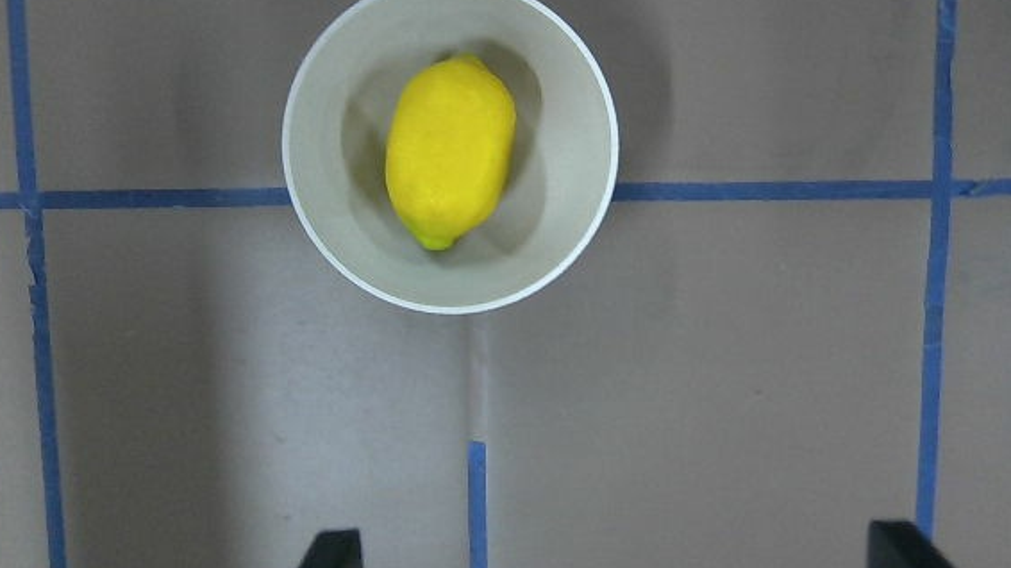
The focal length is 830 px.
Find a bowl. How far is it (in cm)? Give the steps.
Location: (415, 22)
Opposite edges: (283, 145), (617, 145)
Size in the image = 617 - 283 = 334 px
Real size ≈ 15.0 cm
Depth = focal length × real size / size in the image = 830 × 15.0 / 334 = 37.3 cm
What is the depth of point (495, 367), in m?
0.45
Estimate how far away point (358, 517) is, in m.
0.46
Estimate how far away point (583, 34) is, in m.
0.43
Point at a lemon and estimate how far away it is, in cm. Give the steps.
Location: (456, 115)
Opposite edges: (432, 249), (463, 54)
Size in the image = √((463 - 432)² + (249 - 54)²) = 197 px
Real size ≈ 9.6 cm
Depth = focal length × real size / size in the image = 830 × 9.6 / 197 = 40.4 cm
